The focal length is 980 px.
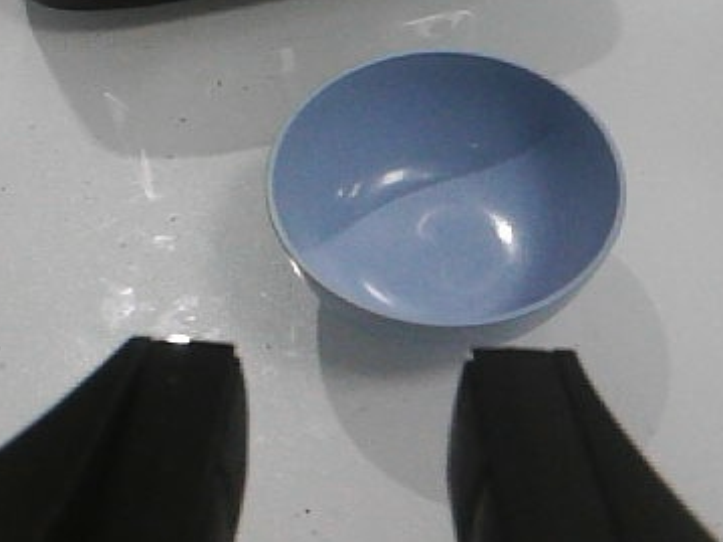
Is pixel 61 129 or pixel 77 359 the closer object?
pixel 77 359

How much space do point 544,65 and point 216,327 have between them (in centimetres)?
20.8

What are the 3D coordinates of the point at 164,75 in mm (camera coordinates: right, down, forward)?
(-98, -97, 483)

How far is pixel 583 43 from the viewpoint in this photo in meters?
0.487

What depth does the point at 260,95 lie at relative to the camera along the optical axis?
0.474 meters

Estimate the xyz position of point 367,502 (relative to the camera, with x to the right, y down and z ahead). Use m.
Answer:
(0.002, 0.082, 0.361)

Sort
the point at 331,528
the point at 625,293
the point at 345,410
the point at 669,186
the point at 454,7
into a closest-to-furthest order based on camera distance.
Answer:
the point at 331,528
the point at 345,410
the point at 625,293
the point at 669,186
the point at 454,7

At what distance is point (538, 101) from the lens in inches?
15.90

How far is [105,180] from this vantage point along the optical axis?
17.58 inches

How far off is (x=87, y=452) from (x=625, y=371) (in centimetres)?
32.3

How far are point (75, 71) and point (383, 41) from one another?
0.155 meters

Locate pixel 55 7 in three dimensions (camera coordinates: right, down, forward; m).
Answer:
(-0.154, -0.133, 0.489)

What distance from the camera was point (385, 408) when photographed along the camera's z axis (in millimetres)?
382

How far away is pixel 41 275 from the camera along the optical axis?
41.9 centimetres

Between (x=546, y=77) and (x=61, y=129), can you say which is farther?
(x=61, y=129)

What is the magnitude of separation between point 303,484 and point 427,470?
4.6 centimetres

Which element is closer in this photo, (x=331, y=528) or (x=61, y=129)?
(x=331, y=528)

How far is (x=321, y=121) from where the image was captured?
15.88 inches

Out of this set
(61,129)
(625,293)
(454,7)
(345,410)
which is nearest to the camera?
(345,410)

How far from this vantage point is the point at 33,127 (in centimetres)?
46.6

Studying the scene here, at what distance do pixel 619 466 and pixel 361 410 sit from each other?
0.952ft

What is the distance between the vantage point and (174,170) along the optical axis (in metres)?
0.449

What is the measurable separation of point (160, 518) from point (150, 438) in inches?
0.45
